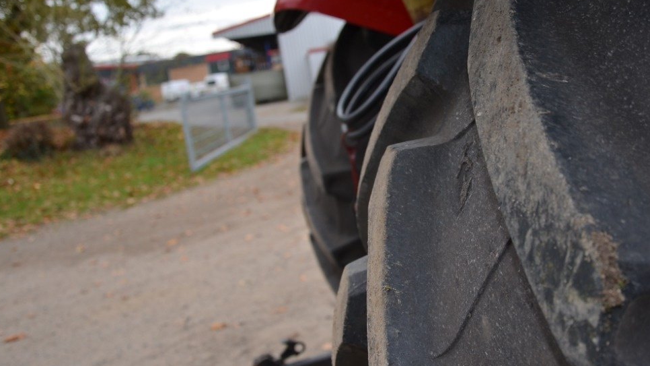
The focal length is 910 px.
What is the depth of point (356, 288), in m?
2.75
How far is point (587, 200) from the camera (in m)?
2.07
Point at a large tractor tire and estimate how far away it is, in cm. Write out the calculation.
Location: (334, 156)
Edge pixels: (334, 290), (346, 24)
Span in pixels = sqrt((346 - 334)^2 + (290 - 24)^2) = 266 px
True span ≈ 128.8 cm
Distance from the camera = focal length * true span / span in pixels = 910 * 128.8 / 266 = 440.6 cm
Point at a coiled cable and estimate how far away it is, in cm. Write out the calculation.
Location: (372, 87)
Edge pixels: (344, 137), (418, 23)
Span in pixels = sqrt((418 - 344)^2 + (137 - 23)^2) = 136 px
True span ≈ 53.4 cm
Distance from the camera = focal length * true span / span in pixels = 910 * 53.4 / 136 = 357.3 cm
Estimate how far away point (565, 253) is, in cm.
206.5
